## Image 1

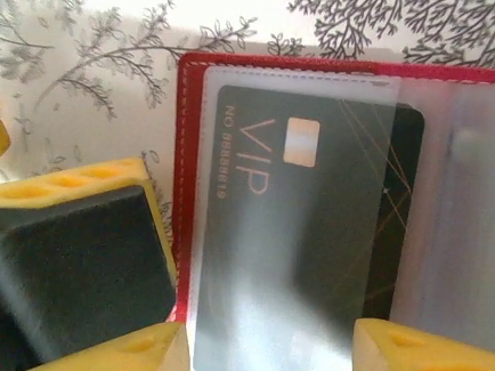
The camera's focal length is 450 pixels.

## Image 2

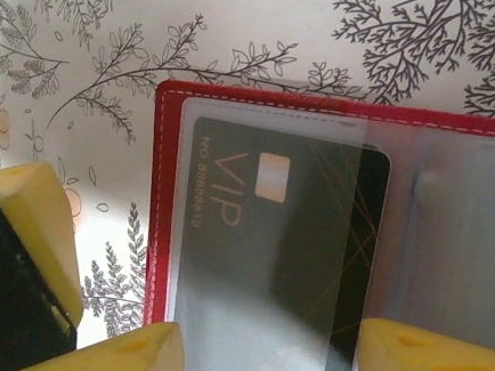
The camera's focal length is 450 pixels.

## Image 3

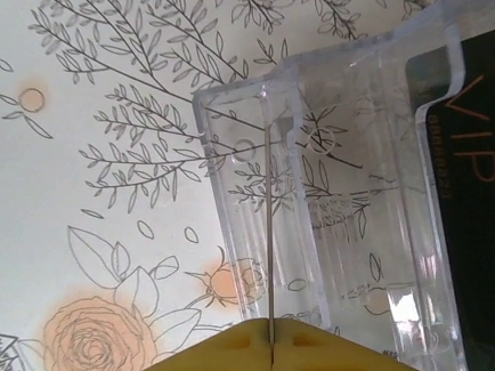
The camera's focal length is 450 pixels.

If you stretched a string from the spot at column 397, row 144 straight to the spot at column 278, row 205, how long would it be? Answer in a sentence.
The spot at column 278, row 205 lies at a distance from the spot at column 397, row 144 of about 4.2 cm.
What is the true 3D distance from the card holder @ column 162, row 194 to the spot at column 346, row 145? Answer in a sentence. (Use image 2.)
From the card holder @ column 162, row 194 to the spot at column 346, row 145 it is 6.2 cm.
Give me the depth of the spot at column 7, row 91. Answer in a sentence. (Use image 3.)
The distance between the lens and the spot at column 7, row 91 is 15.0 cm.
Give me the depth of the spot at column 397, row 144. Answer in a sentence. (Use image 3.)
The spot at column 397, row 144 has a depth from the camera of 13.8 cm.
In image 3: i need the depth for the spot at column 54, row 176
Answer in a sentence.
The spot at column 54, row 176 is at a depth of 15.2 cm.
